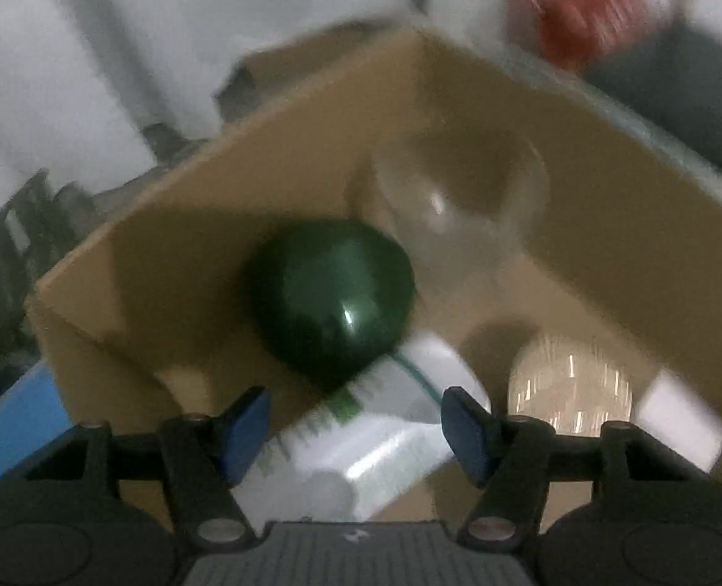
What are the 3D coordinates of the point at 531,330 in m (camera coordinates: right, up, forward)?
(0.091, -0.020, 0.234)

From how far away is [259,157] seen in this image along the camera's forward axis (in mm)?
196

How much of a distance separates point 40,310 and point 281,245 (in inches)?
4.67

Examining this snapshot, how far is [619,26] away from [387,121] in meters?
0.913

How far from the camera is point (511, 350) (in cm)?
23.0

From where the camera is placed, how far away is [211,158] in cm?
17.9

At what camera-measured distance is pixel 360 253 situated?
0.212 m

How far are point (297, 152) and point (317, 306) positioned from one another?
74 mm

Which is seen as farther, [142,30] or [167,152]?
[167,152]

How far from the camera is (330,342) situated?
0.671 feet

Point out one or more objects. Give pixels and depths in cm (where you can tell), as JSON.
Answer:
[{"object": "ribbed pale jar", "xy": [573, 384]}, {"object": "clear glass cup", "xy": [455, 198]}, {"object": "white green-printed can", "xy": [379, 421]}, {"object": "glossy dark-green rounded bottle", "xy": [331, 297], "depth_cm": 20.4}]

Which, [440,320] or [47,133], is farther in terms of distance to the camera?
[47,133]

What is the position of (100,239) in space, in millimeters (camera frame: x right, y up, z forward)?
(-106, 22, 164)

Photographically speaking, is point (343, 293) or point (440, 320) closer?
point (343, 293)

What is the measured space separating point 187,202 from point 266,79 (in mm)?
1025

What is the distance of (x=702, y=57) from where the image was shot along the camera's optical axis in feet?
1.420

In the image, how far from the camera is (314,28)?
3.462ft

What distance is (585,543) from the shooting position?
51 millimetres
